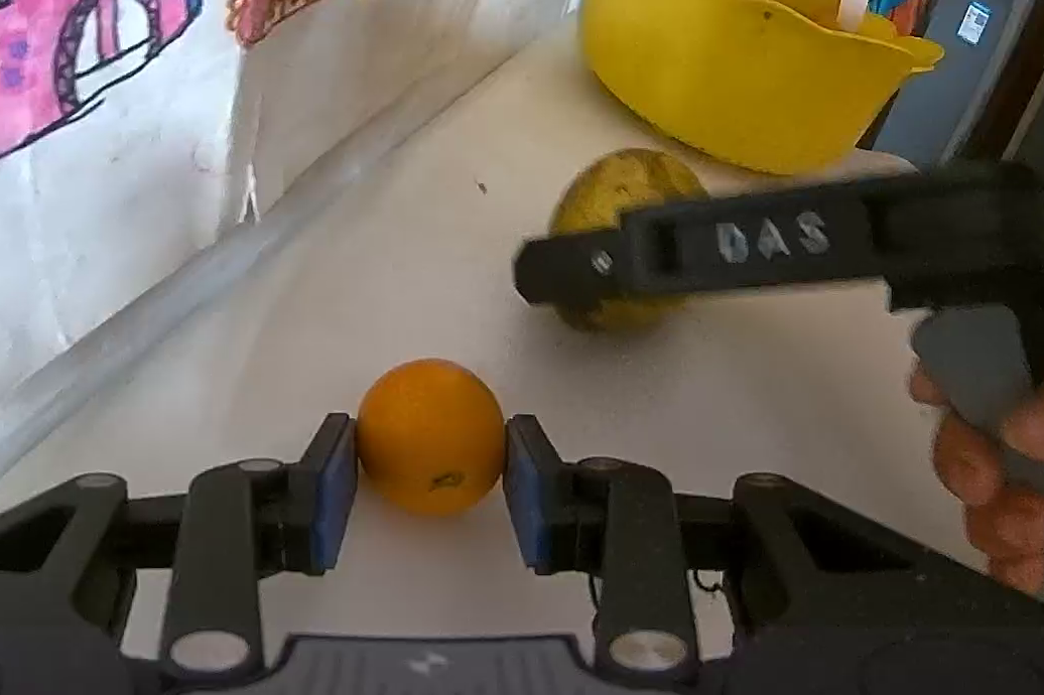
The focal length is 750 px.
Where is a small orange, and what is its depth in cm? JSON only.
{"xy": [430, 429], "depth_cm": 14.2}
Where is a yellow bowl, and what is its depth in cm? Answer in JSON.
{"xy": [744, 80], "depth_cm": 31.1}
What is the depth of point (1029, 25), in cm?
163.7
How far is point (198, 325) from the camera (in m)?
0.186
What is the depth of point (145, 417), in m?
0.160
